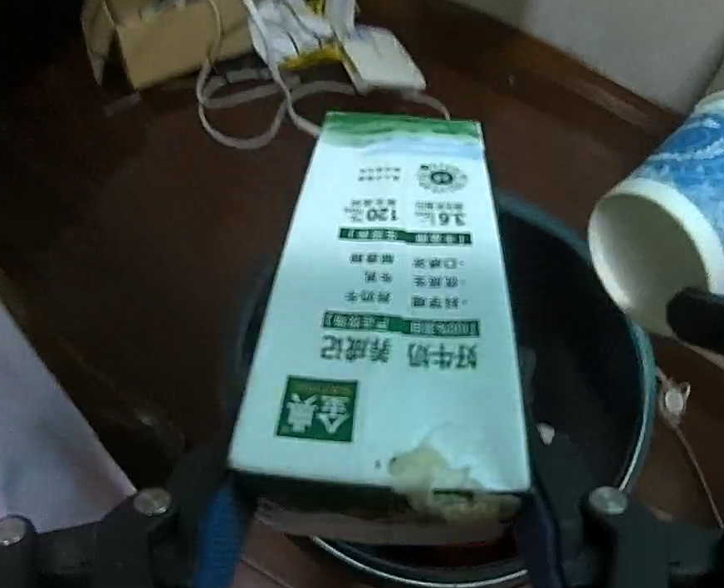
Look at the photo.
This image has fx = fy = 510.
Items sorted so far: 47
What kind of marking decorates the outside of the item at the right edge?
It has a blue and white swirling pattern.

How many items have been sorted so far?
47 items

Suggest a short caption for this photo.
Gripper holding a carton above a bin

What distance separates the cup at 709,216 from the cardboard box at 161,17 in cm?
72.7

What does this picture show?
A gripper holds a white and green milk carton, seen upside down, over a dark round bin on a reddish-brown floor, with a paper cup at the right and cables and a cardboard box behind.

